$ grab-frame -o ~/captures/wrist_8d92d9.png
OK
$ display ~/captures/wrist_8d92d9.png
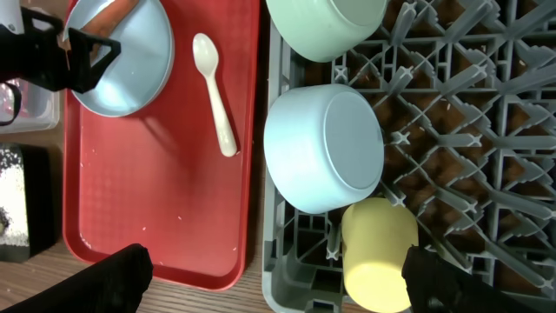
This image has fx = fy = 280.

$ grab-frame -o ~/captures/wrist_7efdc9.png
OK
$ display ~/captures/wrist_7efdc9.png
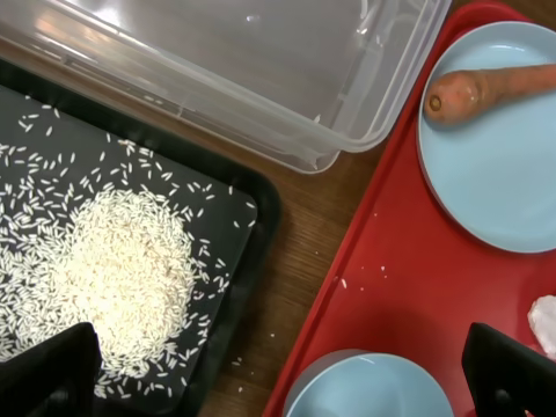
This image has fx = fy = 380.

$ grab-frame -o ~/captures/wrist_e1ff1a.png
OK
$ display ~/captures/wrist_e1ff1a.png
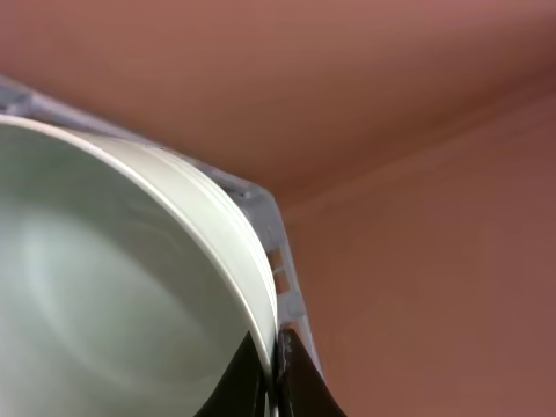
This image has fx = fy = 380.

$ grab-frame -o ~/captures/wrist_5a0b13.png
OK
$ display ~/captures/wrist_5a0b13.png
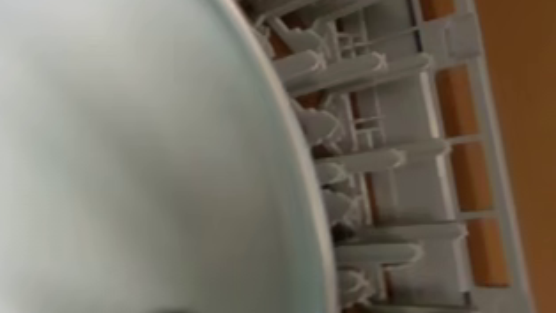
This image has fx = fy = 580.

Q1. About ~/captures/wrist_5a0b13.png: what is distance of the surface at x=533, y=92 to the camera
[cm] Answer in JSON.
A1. {"estimate_cm": 48.8}

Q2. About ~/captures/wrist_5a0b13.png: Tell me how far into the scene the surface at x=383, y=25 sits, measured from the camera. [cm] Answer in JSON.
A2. {"estimate_cm": 39.7}

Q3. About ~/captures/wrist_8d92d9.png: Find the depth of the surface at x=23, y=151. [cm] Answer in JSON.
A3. {"estimate_cm": 41.5}

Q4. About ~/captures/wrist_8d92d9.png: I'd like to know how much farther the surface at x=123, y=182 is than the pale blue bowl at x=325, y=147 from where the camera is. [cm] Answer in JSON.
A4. {"estimate_cm": 21.2}

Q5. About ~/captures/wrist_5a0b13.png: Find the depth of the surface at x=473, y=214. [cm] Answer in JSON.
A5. {"estimate_cm": 38.6}

